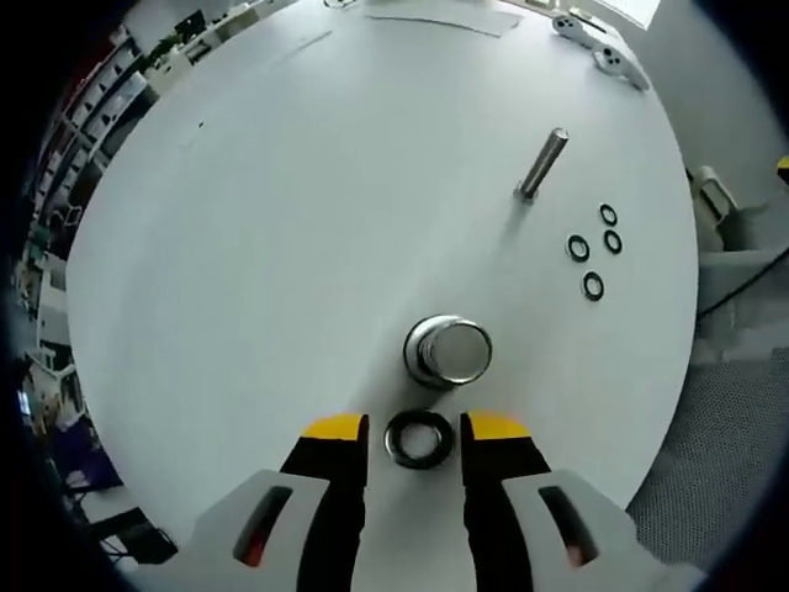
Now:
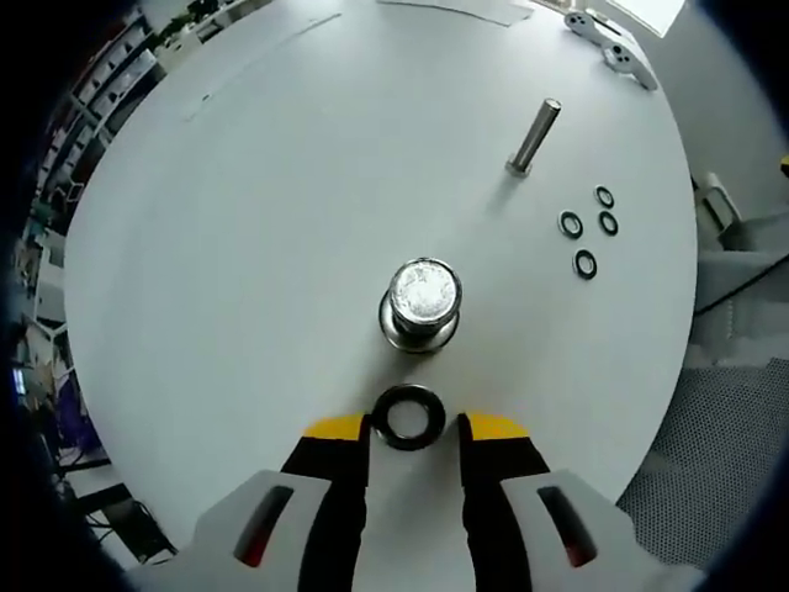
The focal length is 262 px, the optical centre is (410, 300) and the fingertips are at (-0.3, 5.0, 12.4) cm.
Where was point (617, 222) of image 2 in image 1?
[620, 240]
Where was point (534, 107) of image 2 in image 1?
[537, 126]
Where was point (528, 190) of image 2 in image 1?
[535, 216]
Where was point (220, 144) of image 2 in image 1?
[219, 171]
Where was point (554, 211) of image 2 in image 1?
[561, 236]
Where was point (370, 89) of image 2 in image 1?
[369, 111]
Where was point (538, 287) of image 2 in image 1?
[548, 313]
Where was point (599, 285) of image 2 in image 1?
[606, 304]
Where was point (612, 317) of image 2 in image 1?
[618, 334]
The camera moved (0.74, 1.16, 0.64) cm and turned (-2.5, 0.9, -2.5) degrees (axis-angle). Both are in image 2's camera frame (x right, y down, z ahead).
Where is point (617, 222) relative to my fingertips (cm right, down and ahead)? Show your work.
Match in image 1: (620, 240)
Lens distortion: too large to triangulate
Depth by eye: about 14.1 cm
Right of the camera: about 15.1 cm
Down from the camera: about -5.7 cm
Offset = (right, down, depth) - fingertips = (15.1, -5.7, 14.1) - (-0.3, 5.0, 12.4) = (15.4, -10.7, 1.7) cm
If I closed now, would that point be between the fingertips? no
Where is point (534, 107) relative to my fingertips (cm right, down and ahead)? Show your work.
Match in image 1: (537, 126)
Lens distortion: too large to triangulate
Depth by eye: about 16.1 cm
Right of the camera: about 10.7 cm
Down from the camera: about -16.6 cm
Offset = (right, down, depth) - fingertips = (10.7, -16.6, 16.1) - (-0.3, 5.0, 12.4) = (11.0, -21.6, 3.7) cm
If I closed now, would that point be between the fingertips? no
